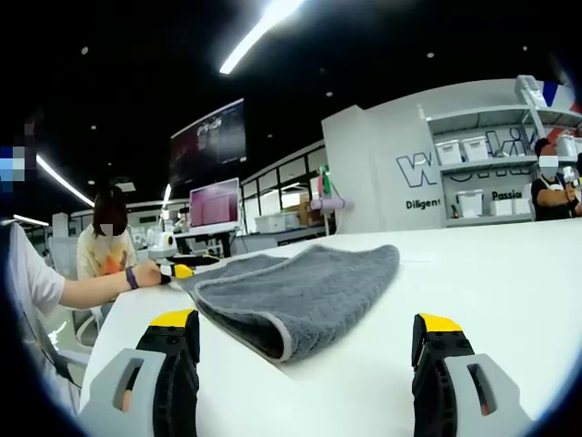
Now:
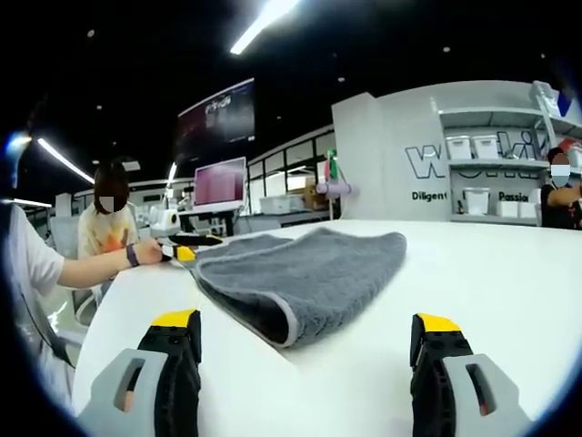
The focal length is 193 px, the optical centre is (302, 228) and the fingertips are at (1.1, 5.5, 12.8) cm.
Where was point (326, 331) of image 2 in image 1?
[320, 345]
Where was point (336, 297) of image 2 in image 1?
[330, 313]
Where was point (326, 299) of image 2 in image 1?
[321, 316]
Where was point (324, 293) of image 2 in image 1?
[318, 310]
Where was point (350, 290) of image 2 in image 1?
[343, 306]
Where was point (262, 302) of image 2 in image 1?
[259, 322]
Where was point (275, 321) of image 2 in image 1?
[272, 339]
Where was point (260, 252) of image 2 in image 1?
[257, 273]
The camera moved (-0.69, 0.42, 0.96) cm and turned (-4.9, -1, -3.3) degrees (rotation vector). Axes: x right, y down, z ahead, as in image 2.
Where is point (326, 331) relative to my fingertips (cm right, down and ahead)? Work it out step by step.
In image 1: (320, 345)
Lens distortion: noticeable, but triangulation still works here
With the camera's turn undone = (320, 345) rotated by (4.9, 1, 3.3) degrees = (316, 325)
Disparity in x = 316 - 326 = -10 px
Pixels from centre = 316 - 302 = 14 px
Depth = (focal length · move right - pixels from centre · move ahead) / disparity = (193 · (-0.69) - 14 · 0.96) / (-10) = (-133.17 - 13.44) / (-10) = -146.61 / (-10) = 14.7 cm
Right of the camera ≈ 2.0 cm
Down from the camera ≈ 8.8 cm
From the fingertips = (right, down, depth) - fingertips = (2.0, 8.8, 14.7) - (1.1, 5.5, 12.8) = (0.9, 3.3, 1.9) cm
Between the fingers? no
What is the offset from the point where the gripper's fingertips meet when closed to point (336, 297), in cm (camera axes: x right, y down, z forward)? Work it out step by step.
In image 1: (330, 313)
Lens distortion: small
With the camera's turn undone = (330, 313) rotated by (4.9, 1, 3.3) degrees = (328, 296)
Disparity in x = 328 - 336 = -8 px, too small to triangulate
Depth ≈ 19.0 cm
Right of the camera ≈ 3.6 cm
Down from the camera ≈ 7.2 cm
From the fingertips = (right, down, depth) - fingertips = (3.6, 7.2, 19.0) - (1.1, 5.5, 12.8) = (2.5, 1.7, 6.2) cm
Between the fingers? no
